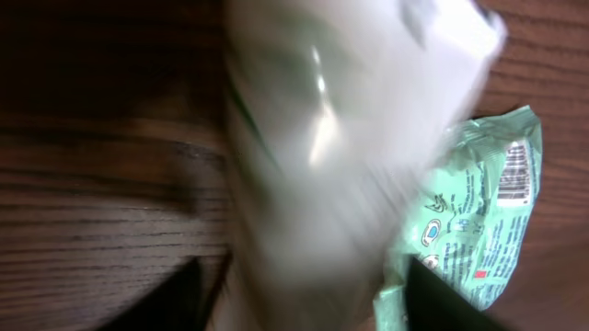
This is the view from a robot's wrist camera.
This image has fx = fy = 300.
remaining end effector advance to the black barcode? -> 4.4 centimetres
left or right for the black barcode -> Right
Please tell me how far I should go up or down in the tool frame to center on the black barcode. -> Up by 0.8 centimetres
